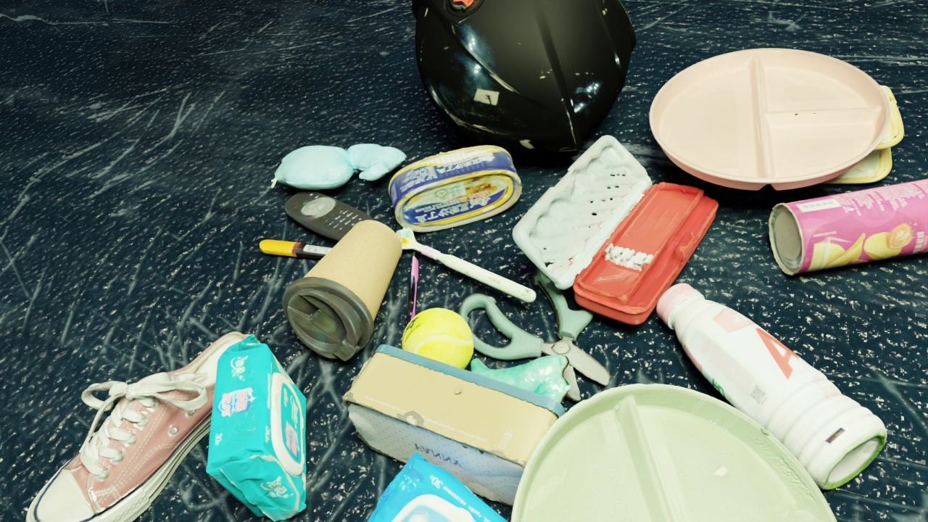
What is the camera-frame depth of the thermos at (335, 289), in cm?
67.0
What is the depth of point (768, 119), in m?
0.688
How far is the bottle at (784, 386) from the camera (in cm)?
53.8
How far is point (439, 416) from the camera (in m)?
0.498
